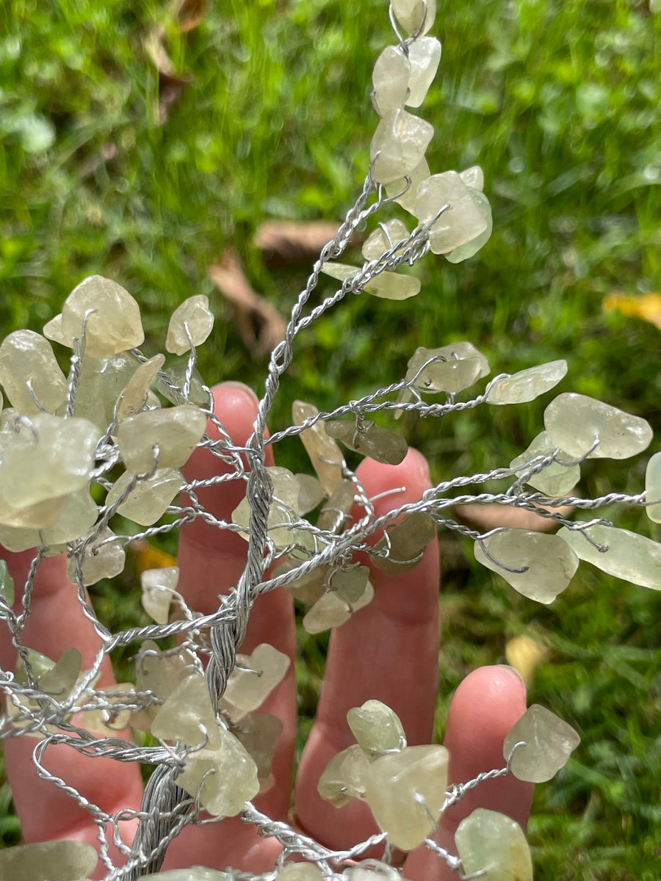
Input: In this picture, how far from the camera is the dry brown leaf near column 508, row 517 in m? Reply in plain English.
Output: It's about 0.551 m away.
